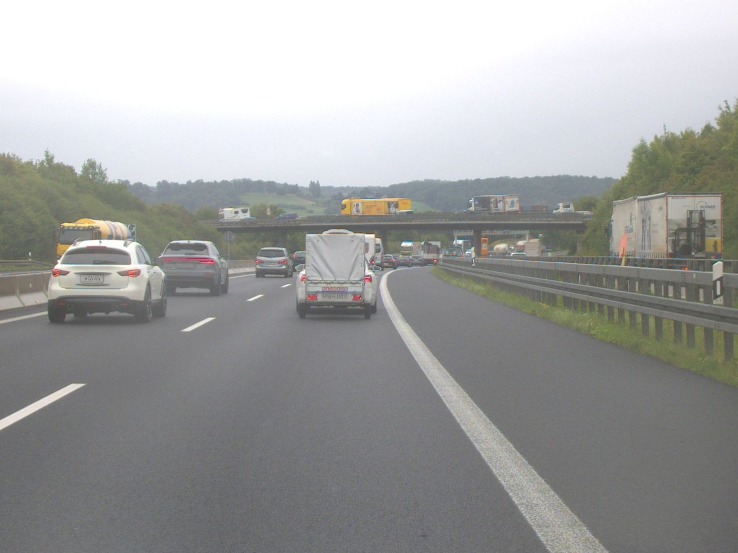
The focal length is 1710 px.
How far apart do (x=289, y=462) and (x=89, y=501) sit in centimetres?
231

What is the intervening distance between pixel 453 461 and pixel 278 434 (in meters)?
1.98

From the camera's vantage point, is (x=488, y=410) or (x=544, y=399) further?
(x=544, y=399)

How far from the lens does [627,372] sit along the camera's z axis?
2068cm

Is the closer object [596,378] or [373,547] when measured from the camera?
[373,547]

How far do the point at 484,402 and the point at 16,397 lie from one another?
15.1 ft

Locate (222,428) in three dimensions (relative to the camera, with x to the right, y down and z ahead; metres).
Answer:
(-1.20, 1.24, 13.99)

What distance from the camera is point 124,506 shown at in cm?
990

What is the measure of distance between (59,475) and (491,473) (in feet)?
9.34

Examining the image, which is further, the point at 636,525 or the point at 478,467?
the point at 478,467

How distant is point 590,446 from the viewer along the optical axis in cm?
1333

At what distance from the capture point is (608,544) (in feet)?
29.1

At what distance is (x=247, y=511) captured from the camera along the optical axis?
9.77m

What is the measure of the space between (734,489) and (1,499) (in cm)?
455

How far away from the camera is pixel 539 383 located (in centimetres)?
1914

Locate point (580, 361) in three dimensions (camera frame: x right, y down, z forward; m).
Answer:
(2.78, 1.12, 22.58)

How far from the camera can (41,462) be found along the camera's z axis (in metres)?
11.8

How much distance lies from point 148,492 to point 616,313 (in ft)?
83.7

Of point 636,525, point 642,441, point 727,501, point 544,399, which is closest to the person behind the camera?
point 636,525

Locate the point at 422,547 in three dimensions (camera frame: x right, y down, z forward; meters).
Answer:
(0.27, 1.36, 8.63)

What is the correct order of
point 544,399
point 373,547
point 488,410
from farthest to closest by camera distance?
point 544,399 > point 488,410 > point 373,547

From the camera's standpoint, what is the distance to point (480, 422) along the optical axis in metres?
14.8

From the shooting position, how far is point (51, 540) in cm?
881
